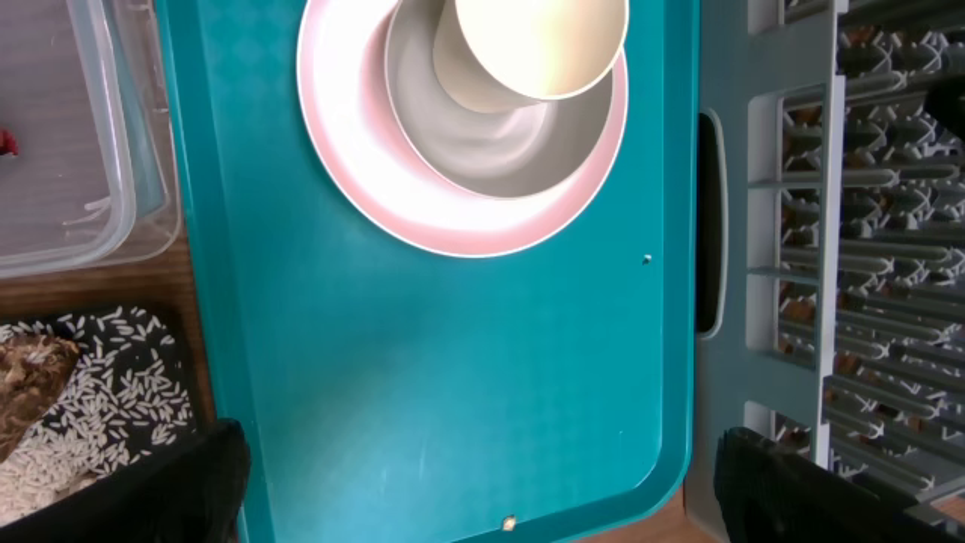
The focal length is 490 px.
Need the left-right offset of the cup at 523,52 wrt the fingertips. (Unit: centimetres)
Something like 1.7 cm to the right.
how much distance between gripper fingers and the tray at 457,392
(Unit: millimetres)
That's about 217 mm.
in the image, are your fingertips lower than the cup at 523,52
Yes.
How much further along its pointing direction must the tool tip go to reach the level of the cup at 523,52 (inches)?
Around 5.6 in to go.
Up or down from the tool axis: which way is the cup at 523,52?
To aim directly at the cup at 523,52, the end effector must shift, in its own frame, up.
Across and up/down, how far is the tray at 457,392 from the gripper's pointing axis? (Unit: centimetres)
Shift 1.6 cm to the left and 13.1 cm down.
